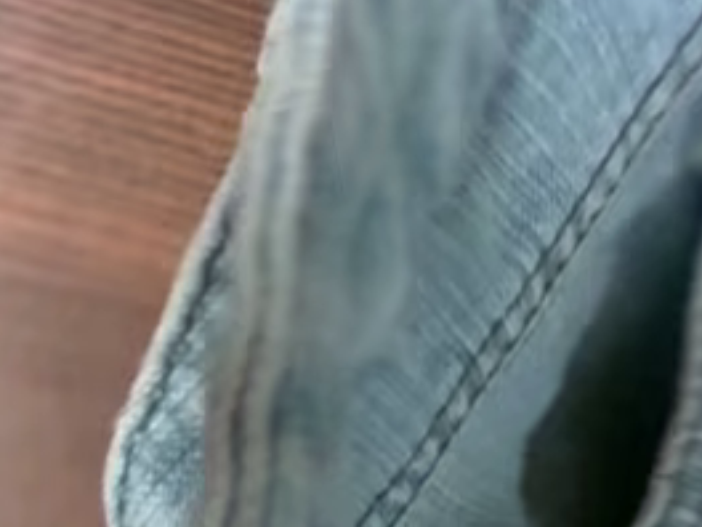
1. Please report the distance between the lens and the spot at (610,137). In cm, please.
Around 17.0 centimeters
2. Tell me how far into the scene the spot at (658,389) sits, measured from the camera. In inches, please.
Around 7.1 inches
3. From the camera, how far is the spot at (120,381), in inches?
Around 6.3 inches
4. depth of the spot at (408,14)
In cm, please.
Around 15.3 centimeters
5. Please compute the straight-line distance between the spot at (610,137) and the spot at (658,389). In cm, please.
Around 5.2 centimeters
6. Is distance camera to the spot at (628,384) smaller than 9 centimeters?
No
